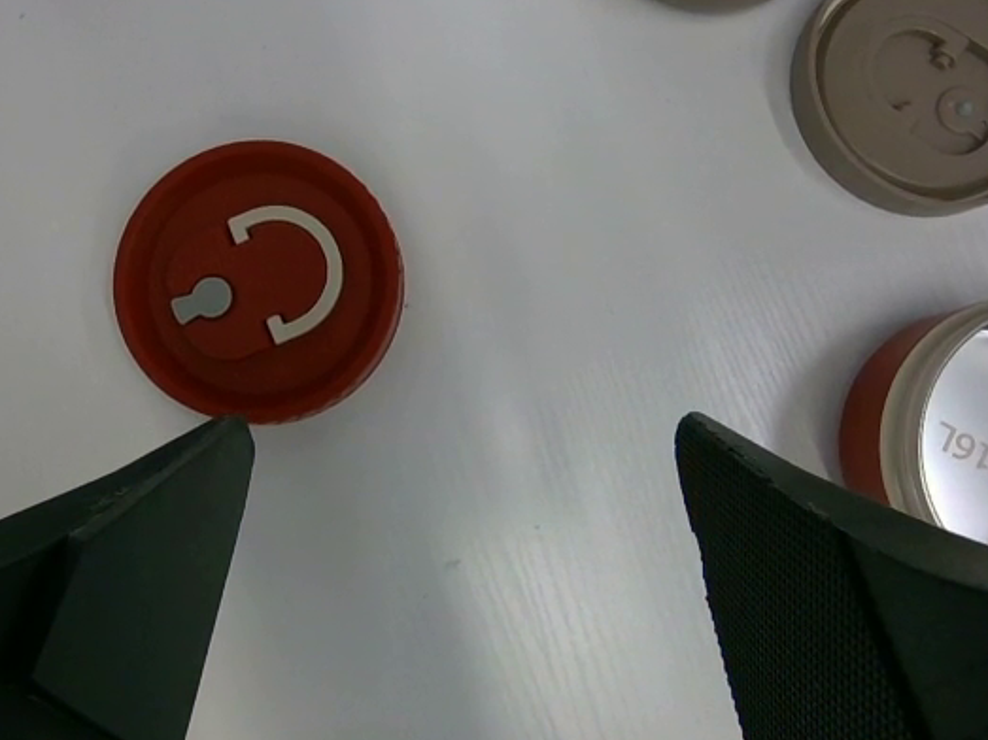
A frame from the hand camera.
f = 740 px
**Question:** In which lateral direction, left or right, does the brown lid @ column 919, row 84 sit relative to the gripper?
**Answer:** right

**Question:** In which lateral direction, left or right, does the red lid @ column 259, row 272 sit relative to the gripper?
**Answer:** left

**Question:** How far forward is the red lid @ column 259, row 272, measured from the fingertips along where the gripper points?
**Answer:** 12.7 centimetres.

**Question:** How much farther forward along the gripper's axis is the brown lid @ column 919, row 84 than the fingertips?
**Answer:** Estimated 20.8 centimetres.

